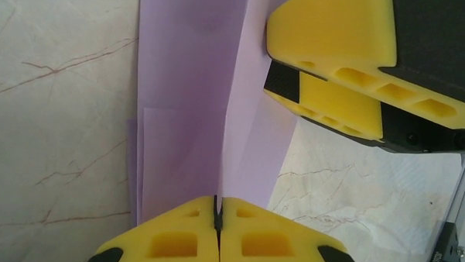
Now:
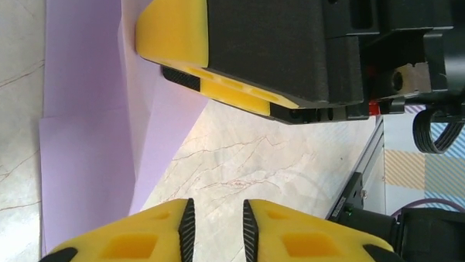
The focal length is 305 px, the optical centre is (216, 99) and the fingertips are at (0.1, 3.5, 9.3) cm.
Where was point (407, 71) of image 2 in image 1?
out of view
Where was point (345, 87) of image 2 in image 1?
out of view
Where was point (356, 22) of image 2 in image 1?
out of view
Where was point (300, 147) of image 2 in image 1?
[389, 183]
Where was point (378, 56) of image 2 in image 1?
out of view
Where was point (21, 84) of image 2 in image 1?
[102, 63]
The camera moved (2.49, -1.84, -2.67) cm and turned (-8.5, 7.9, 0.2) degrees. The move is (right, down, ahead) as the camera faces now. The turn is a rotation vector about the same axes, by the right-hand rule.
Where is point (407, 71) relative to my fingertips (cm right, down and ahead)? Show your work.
Same point in image 1: out of view, so can't triangulate
Depth by eye ≈ 9.5 cm
Right of the camera = (x - centre x) * depth / focal length = (407 - 216) * 9.5 / 305 = 5.9 cm
Down from the camera = (y - centre y) * depth / focal length = (71 - 99) * 9.5 / 305 = -0.9 cm
From the fingertips = (right, down, depth) - fingertips = (5.9, -0.9, 9.5) - (0.1, 3.5, 9.3) = (5.8, -4.4, 0.2) cm
If I closed now, would that point be between the fingertips? no
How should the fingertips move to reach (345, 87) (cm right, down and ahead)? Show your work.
Same point in image 1: out of view, so can't triangulate
Depth by eye ≈ 9.0 cm
Right of the camera = (x - centre x) * depth / focal length = (345 - 216) * 9.0 / 305 = 3.8 cm
Down from the camera = (y - centre y) * depth / focal length = (87 - 99) * 9.0 / 305 = -0.4 cm
From the fingertips = (right, down, depth) - fingertips = (3.8, -0.4, 9.0) - (0.1, 3.5, 9.3) = (3.7, -3.9, -0.3) cm
If I closed now, would that point be between the fingertips? no
